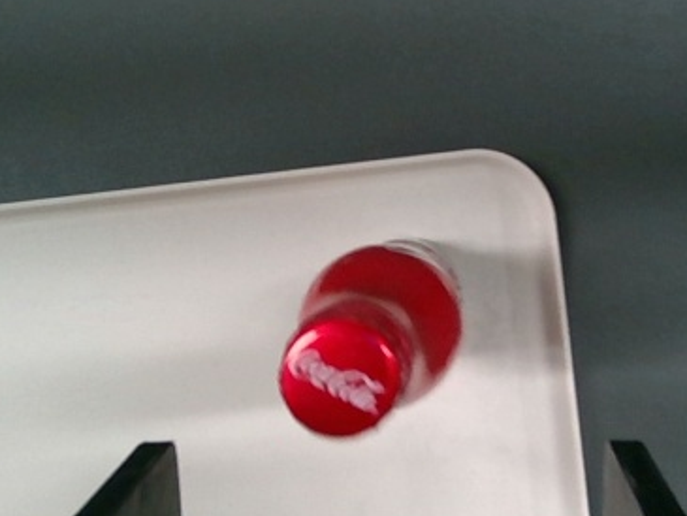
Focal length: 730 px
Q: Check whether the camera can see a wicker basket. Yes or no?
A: No
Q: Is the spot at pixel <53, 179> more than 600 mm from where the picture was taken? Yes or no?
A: No
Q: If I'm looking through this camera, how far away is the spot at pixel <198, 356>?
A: 354 mm
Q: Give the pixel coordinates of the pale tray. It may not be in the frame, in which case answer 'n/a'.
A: <44, 356>
